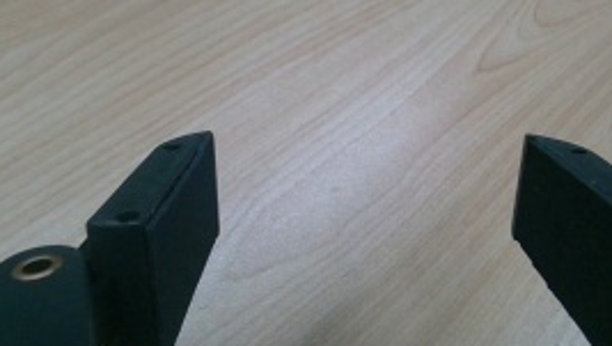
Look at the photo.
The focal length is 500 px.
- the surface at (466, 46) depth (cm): 20.6
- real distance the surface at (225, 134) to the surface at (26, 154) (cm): 6.5
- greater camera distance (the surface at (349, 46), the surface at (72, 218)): surface at (349, 46)
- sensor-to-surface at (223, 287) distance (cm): 14.3
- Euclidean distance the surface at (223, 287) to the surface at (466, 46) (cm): 14.0
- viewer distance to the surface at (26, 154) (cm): 16.5
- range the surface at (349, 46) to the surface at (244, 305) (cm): 11.4
